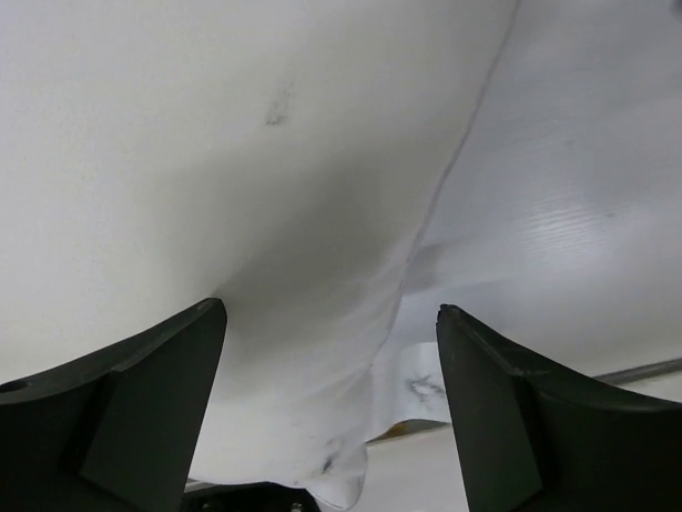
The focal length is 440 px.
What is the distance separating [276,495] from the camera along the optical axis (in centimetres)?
42.2

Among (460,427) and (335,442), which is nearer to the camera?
(460,427)

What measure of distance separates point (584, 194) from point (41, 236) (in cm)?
31.8

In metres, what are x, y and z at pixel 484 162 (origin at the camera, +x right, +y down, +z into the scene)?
(0.099, -0.064, 0.300)

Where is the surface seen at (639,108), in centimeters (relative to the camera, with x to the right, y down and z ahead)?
(19.5, -9.6, 28.0)

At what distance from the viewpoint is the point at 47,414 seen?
0.206ft

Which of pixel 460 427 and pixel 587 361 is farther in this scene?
pixel 587 361

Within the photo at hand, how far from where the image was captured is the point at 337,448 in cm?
21.0

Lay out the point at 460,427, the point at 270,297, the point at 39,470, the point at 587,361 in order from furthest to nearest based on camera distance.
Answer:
the point at 587,361, the point at 270,297, the point at 460,427, the point at 39,470

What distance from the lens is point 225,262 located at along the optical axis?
0.16 m

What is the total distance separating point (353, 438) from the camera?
0.697 ft

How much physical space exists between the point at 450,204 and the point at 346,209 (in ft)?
0.57

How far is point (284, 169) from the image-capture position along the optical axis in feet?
0.49

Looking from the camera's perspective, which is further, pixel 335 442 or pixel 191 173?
pixel 335 442

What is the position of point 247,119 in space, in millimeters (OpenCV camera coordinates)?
(-31, -46, 148)

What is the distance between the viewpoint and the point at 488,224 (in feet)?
1.04

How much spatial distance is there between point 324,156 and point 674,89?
0.26 meters

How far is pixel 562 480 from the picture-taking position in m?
0.06

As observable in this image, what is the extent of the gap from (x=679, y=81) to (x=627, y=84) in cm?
3.1

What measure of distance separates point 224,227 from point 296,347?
0.180 ft

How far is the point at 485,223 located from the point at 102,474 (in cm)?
28.8

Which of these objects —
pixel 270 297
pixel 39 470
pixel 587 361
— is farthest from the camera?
pixel 587 361

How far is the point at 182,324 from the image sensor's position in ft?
0.38
